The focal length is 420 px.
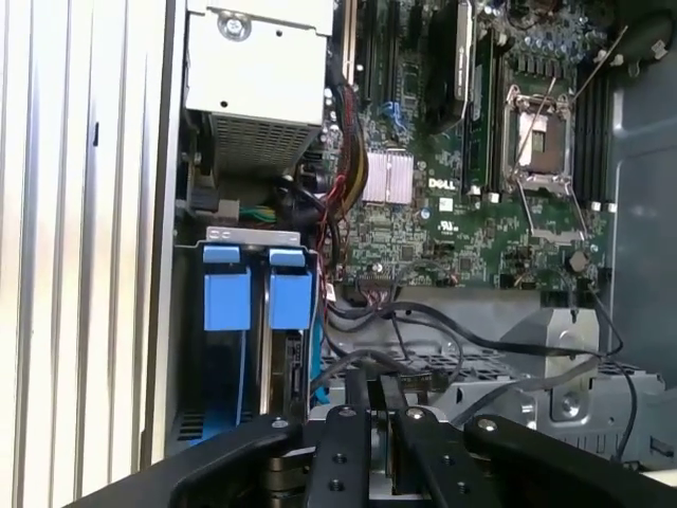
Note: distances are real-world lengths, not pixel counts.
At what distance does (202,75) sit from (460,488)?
0.182 meters

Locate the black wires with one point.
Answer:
(444,316)

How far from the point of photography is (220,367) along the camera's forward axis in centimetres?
33.1

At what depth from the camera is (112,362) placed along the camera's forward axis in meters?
0.323

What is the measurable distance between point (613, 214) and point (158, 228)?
1.424 feet

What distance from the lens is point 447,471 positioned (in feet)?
0.283

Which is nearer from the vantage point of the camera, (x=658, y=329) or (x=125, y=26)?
(x=125, y=26)

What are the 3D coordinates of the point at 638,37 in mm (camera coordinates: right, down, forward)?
(281, -208, 388)

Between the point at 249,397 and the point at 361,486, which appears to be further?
the point at 249,397

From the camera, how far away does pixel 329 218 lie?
272mm

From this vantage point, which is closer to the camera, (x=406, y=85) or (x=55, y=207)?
(x=55, y=207)

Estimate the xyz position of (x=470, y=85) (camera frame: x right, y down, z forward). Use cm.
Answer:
(9.6, -12.7, 30.2)

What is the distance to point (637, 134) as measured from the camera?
0.400 meters

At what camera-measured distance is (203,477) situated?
89 millimetres

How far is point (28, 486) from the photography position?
305mm

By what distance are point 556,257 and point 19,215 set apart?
0.461 m

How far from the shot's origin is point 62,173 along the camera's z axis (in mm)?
316

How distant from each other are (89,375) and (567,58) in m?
0.510
